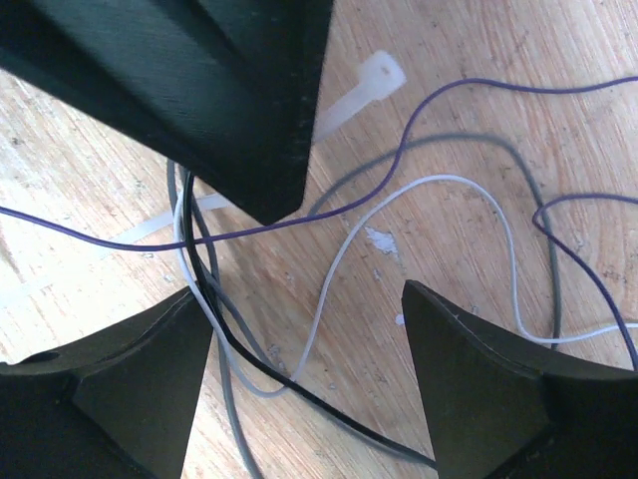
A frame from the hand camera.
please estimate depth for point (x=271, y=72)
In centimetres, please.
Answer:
about 7cm
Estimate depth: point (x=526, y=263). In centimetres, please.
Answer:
about 18cm
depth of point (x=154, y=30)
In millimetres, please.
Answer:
about 61mm
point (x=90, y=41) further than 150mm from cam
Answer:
no
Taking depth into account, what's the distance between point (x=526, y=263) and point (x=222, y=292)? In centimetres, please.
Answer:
about 13cm
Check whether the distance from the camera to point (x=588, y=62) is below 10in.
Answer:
yes
